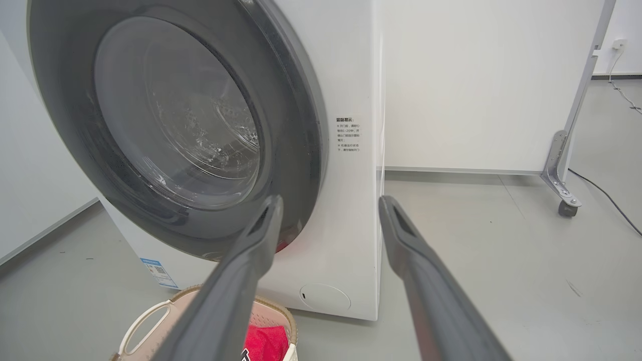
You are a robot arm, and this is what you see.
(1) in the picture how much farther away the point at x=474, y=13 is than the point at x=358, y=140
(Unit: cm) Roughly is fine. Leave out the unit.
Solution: 33
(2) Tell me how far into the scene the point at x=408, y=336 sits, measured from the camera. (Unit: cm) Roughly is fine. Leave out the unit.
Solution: 51
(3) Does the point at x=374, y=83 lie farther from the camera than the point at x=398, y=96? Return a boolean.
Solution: false
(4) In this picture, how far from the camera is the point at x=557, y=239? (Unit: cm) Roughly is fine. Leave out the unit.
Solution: 68
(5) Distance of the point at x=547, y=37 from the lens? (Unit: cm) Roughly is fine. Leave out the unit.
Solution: 62
